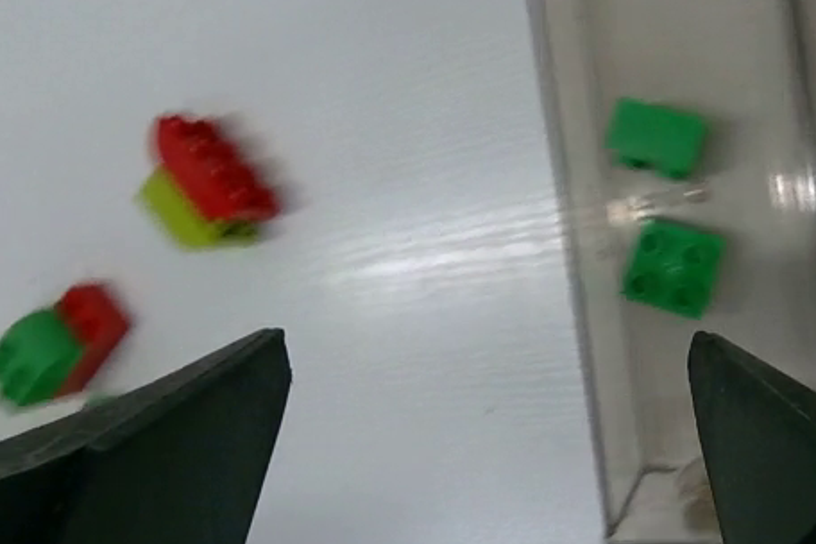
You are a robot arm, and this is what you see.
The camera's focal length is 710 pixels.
Coming at the red lego at 208,169 from the side opposite the green brick at 29,362: is that the left or right in the camera image?

right

To carry the red lego at 208,169 over to the green brick at 29,362, should the arm head toward the left side of the frame?

yes

Which of the green lego at 673,267 or the red lego at 208,169 would a wiper moving upward from the image's bottom border reach sooner?

the green lego

With image x growing to the right, if the target is the green lego at 673,267 and the gripper is at the yellow-green lego at 161,195, is the error (target x minus gripper x) negative or positive?

positive

